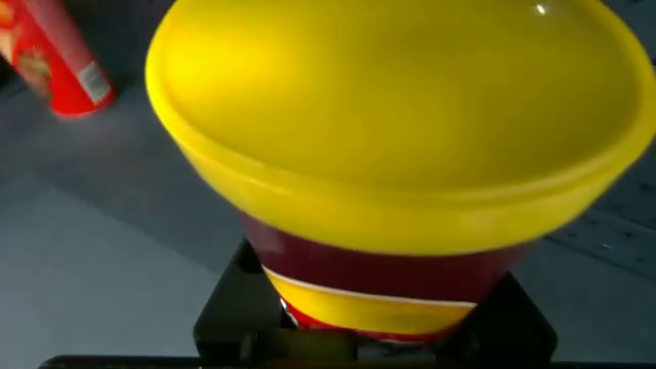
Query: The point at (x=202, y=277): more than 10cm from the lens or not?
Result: yes
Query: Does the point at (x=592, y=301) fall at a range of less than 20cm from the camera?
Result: no
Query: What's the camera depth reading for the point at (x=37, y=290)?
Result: 24.5cm
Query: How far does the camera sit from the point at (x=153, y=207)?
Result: 29.4cm
